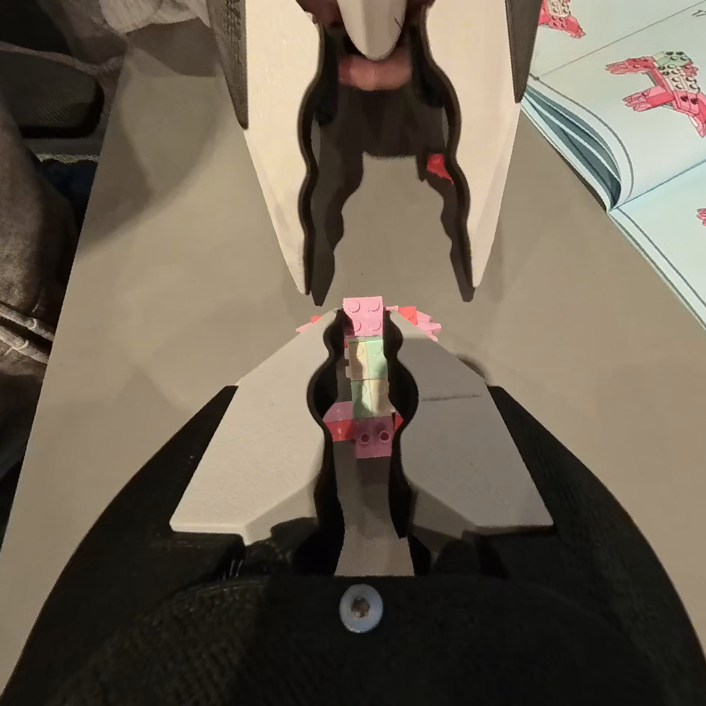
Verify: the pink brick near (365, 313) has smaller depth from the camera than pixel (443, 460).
No

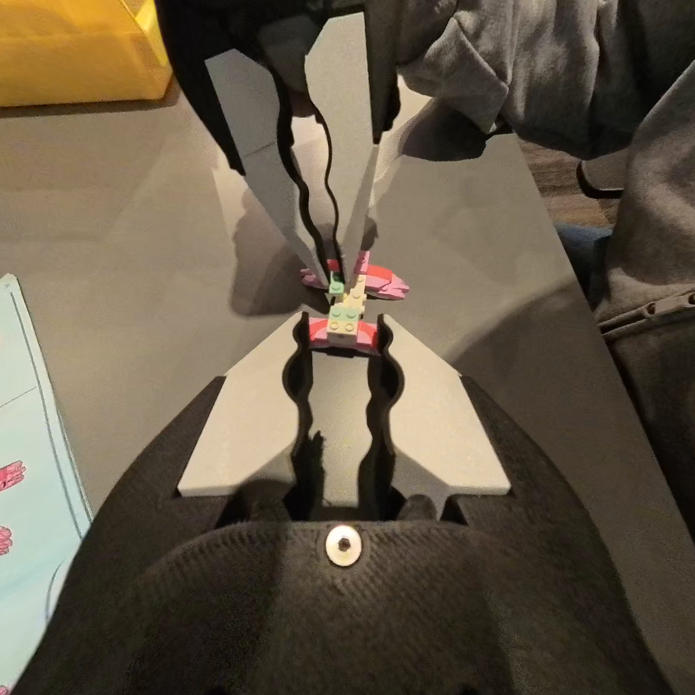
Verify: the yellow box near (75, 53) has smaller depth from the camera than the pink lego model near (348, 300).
No

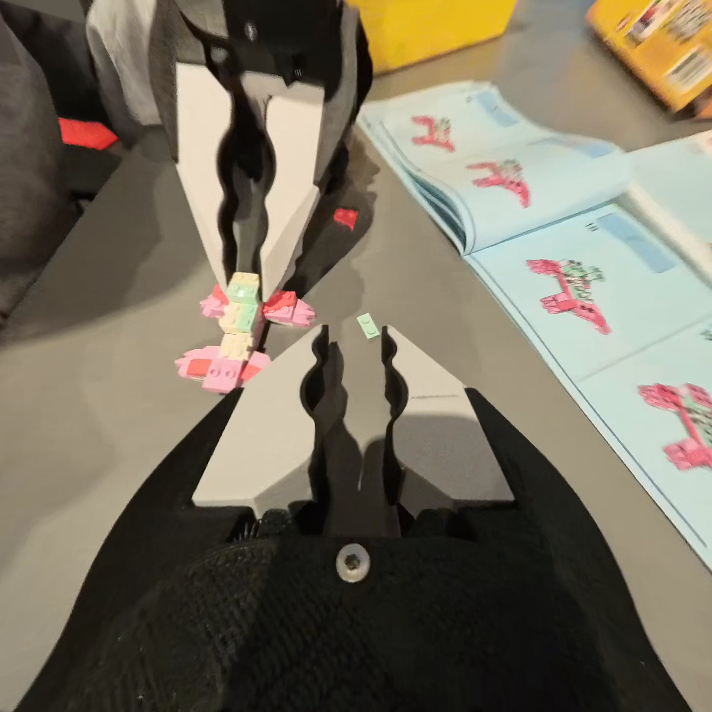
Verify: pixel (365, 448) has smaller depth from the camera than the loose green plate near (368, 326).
Yes

